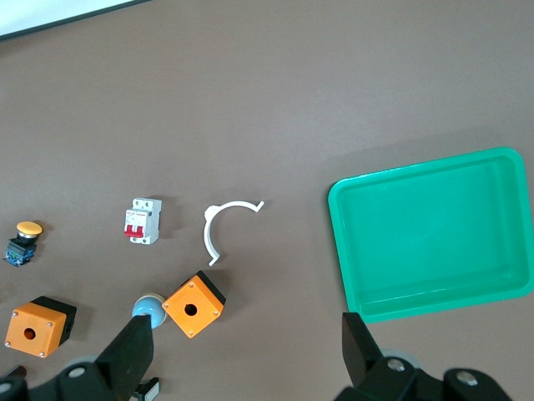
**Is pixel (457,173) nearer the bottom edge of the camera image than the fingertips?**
no

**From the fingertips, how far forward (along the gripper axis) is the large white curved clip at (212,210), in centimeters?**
about 42.4 cm

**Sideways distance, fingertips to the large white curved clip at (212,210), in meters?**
left: 0.088 m

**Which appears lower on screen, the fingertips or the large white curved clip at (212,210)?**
the fingertips

